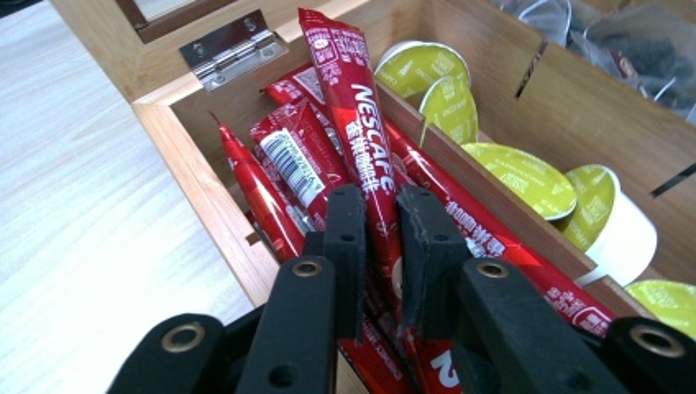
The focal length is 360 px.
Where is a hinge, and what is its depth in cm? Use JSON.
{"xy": [242, 45], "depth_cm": 15.3}
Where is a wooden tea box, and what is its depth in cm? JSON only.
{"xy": [562, 112], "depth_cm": 15.7}
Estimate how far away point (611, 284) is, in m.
0.098
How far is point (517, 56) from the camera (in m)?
0.160
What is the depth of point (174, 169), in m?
0.123
